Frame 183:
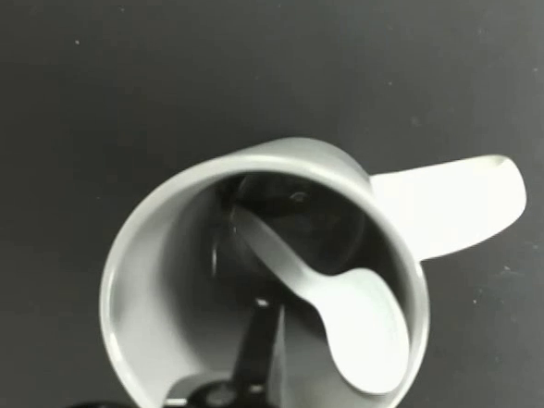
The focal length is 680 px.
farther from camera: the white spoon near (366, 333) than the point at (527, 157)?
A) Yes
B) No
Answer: B) No
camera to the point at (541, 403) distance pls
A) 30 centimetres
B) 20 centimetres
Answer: A) 30 centimetres
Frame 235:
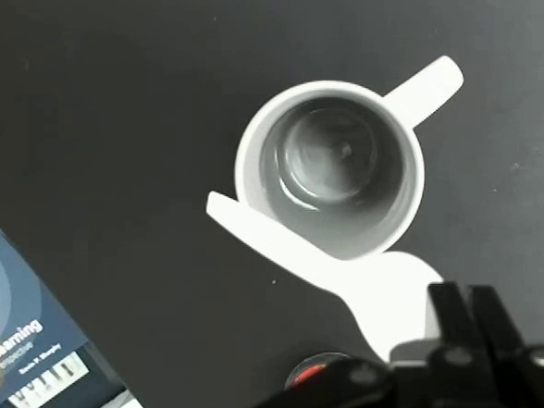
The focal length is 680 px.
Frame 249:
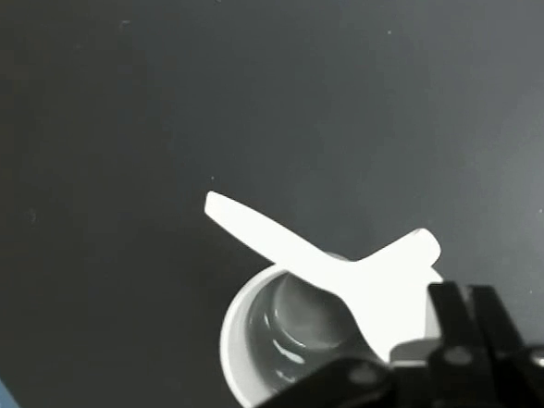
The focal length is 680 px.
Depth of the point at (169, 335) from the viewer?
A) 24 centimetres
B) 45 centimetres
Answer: B) 45 centimetres
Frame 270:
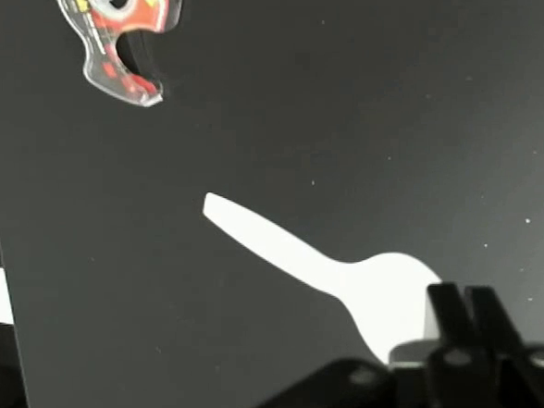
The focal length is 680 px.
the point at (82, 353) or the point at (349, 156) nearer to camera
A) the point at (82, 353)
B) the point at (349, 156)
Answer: B) the point at (349, 156)
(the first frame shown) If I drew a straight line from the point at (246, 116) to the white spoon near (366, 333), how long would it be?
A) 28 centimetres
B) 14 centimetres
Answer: B) 14 centimetres
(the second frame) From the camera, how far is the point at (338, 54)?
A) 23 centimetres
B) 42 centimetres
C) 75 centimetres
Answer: B) 42 centimetres
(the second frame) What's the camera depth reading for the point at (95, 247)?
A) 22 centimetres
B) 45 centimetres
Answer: B) 45 centimetres
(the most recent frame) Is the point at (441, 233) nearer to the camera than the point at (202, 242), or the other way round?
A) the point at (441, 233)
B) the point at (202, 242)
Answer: A) the point at (441, 233)
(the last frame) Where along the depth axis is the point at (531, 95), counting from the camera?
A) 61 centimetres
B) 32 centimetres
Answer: B) 32 centimetres
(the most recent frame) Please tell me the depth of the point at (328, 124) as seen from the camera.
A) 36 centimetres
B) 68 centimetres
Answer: A) 36 centimetres
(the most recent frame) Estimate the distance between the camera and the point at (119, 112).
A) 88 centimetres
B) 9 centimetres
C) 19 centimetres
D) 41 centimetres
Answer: D) 41 centimetres
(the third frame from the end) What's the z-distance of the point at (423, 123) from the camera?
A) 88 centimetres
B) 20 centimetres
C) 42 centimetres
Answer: C) 42 centimetres
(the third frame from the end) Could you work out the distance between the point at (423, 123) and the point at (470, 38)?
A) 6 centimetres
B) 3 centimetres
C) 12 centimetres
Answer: A) 6 centimetres
